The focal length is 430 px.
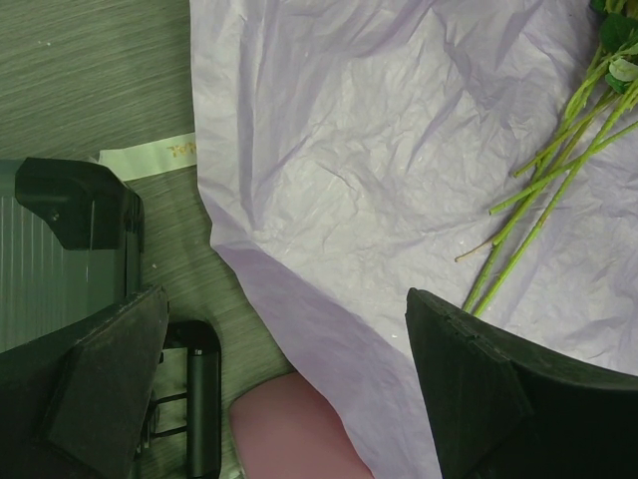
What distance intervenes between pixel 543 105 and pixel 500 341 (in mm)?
384

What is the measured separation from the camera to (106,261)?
0.743ft

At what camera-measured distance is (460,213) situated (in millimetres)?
384

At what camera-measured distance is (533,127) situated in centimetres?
40.5

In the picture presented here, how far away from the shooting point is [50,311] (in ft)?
0.706

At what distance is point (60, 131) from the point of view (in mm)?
313

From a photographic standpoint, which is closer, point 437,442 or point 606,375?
point 606,375

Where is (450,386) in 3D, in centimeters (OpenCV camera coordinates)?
(3.3, 3.7, 10.9)

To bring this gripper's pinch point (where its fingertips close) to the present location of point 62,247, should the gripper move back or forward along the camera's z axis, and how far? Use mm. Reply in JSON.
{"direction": "forward", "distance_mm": 69}

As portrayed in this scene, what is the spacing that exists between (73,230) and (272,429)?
0.167 m

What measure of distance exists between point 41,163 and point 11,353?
0.175m

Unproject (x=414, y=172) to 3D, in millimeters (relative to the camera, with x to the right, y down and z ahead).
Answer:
(80, -57, 370)

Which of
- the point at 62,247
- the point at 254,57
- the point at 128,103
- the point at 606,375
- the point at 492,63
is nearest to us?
the point at 606,375

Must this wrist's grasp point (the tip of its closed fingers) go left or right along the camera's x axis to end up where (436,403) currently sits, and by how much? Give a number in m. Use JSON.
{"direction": "right", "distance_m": 0.044}

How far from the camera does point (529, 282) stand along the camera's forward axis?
0.399m

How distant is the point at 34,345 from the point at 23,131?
291 millimetres

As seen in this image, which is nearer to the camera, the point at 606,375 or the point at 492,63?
the point at 606,375

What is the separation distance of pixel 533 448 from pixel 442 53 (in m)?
0.341

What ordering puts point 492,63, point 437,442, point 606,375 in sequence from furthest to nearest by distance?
point 492,63 > point 437,442 > point 606,375

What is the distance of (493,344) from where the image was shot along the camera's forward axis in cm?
9.4

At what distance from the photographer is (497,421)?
8.5 centimetres

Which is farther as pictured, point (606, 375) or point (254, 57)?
point (254, 57)

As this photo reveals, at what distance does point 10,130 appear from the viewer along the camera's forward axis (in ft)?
0.999

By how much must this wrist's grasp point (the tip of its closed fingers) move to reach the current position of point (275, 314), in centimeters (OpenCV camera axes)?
(-1.7, 3.2, 13.7)

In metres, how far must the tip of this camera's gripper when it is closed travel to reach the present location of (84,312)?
0.134

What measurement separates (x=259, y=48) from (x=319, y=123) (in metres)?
0.078

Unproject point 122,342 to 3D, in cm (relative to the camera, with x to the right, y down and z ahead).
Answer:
(-5.0, 2.6, 10.5)
